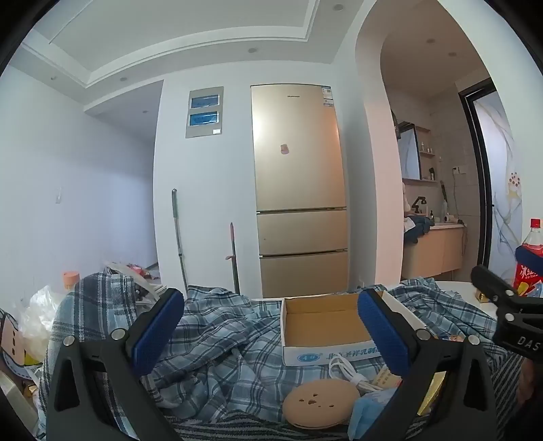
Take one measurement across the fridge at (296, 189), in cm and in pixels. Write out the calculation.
Actual size ≈ 51.7 cm
Edges: (256, 192), (344, 186)
Size in pixels = √((344 - 256)² + (192 - 186)²) = 88 px
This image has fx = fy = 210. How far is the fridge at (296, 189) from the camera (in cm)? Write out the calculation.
Depth = focal length × actual size / size in pixels = 210 × 51.7 / 88 = 123.4 cm
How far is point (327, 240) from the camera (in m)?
1.180
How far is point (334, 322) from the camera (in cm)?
38.5
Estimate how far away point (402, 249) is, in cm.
128.9
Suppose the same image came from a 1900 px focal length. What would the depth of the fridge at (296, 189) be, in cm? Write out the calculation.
Depth = focal length × actual size / size in pixels = 1900 × 51.7 / 88 = 1116.2 cm
